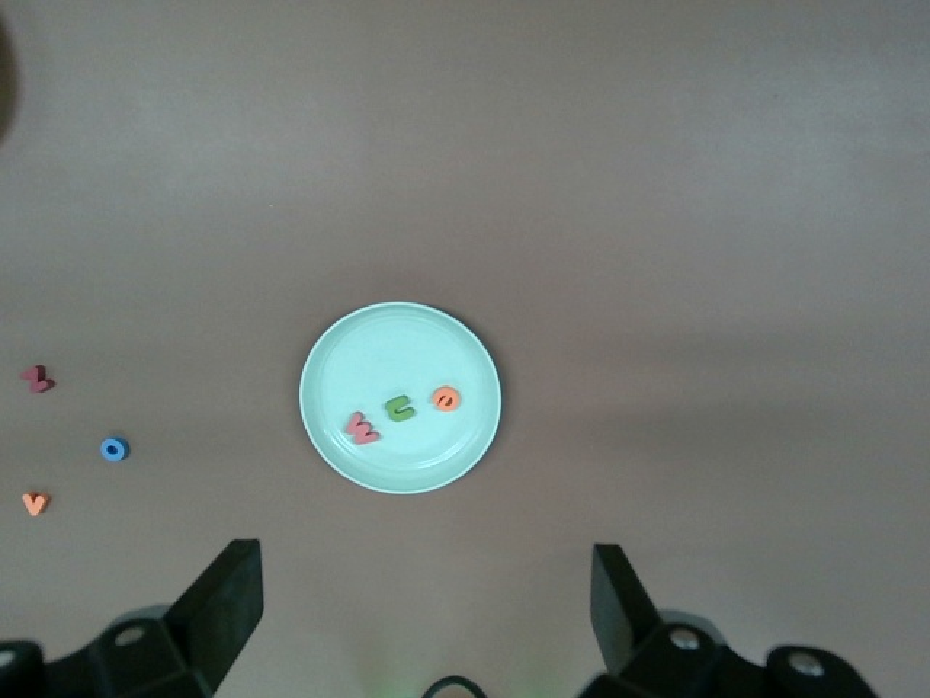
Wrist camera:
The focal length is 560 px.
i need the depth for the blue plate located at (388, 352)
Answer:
About 564 mm
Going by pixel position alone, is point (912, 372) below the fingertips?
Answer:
No
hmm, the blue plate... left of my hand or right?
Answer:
Left
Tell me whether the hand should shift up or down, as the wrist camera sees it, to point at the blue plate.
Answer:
Up
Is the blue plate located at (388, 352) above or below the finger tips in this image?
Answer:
Above
